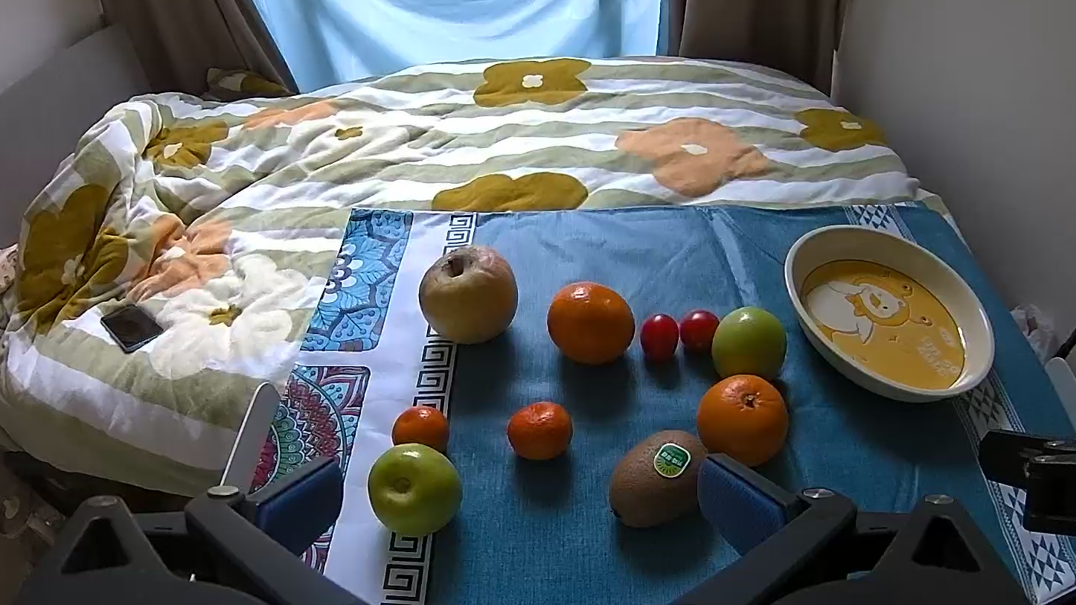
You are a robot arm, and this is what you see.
Left/right direction to push the kiwi to the phone: left.
The translation of the phone at pixel x=126, y=324 that puts it where the green apple at pixel x=416, y=493 is, in camera coordinates, is 23.8 inches right, 4.1 inches down and 18.6 inches back.
In image terms, the vertical direction the kiwi must move to reach the phone is up.
Pushing the phone to the kiwi moves it, in depth from the camera, closer
